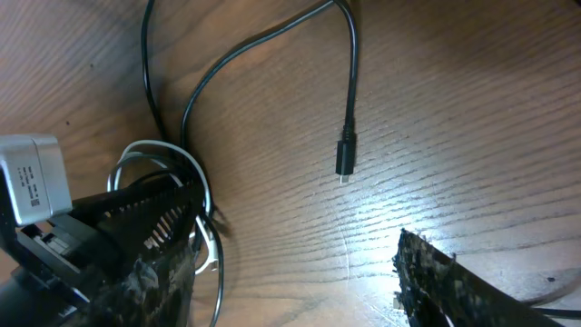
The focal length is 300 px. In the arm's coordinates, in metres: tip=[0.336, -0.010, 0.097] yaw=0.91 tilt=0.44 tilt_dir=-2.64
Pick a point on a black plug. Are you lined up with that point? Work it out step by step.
Black plug: pixel (346, 144)
Spot straight below the gripper: (355, 175)
Offset right in the image ≈ -0.006 m
Offset up in the image ≈ 0.021 m
Image right, in the arm's axes = (cos(yaw), sin(yaw)) = (cos(0.91), sin(0.91)) = (0.614, 0.790)
Image up, in the arm's axes = (-sin(yaw), cos(yaw)) = (-0.790, 0.614)
Move = offset right × image right + offset up × image up = -0.006 × (0.614, 0.790) + 0.021 × (-0.790, 0.614) = (-0.020, 0.008) m
Goal = tip + move = (0.336, -0.010) + (-0.020, 0.008) = (0.316, -0.002) m
Distance to move = √((-0.020)² + 0.008²) = 0.022 m
Lined up (within 0.02 m)? 0.022 ≥ 0.02, so no
